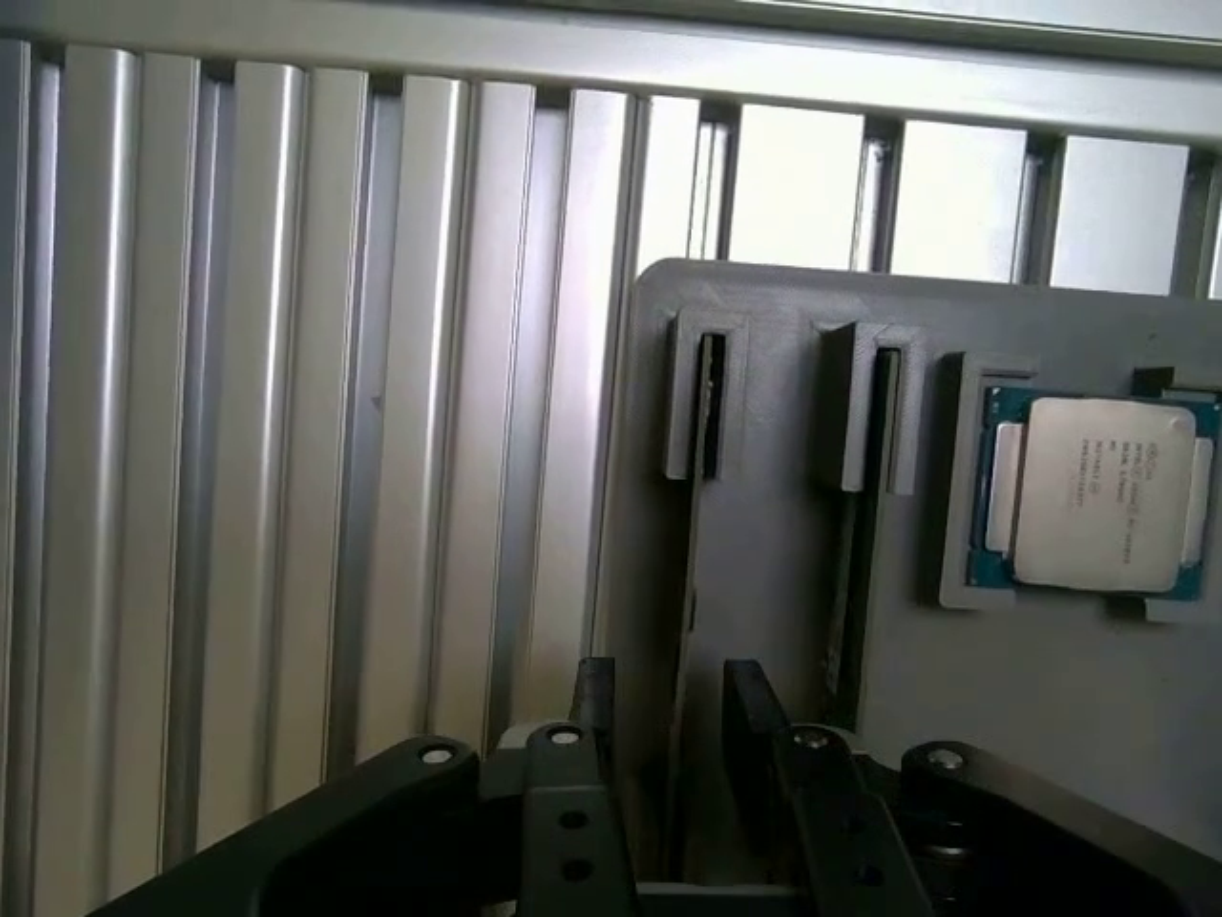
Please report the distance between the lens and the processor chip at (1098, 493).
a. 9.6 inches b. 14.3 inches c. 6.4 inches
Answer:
c
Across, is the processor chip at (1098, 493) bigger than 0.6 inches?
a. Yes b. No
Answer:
a
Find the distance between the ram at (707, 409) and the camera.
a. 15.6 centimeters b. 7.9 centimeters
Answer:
a
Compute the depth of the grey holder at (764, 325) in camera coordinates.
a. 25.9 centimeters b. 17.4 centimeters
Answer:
b
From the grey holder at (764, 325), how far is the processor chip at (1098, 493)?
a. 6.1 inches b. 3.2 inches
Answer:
b
